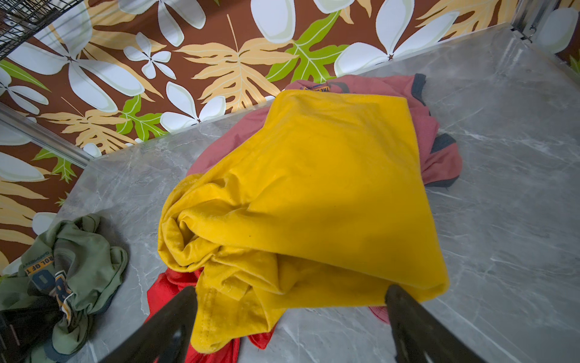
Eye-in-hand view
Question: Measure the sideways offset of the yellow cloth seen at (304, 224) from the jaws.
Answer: Should be 1.4 cm to the right.

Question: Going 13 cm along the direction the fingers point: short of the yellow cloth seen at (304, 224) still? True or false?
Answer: False.

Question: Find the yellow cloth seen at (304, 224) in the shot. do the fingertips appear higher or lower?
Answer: In the shot, the fingertips appear lower than the yellow cloth seen at (304, 224).

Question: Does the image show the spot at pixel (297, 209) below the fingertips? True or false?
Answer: False.

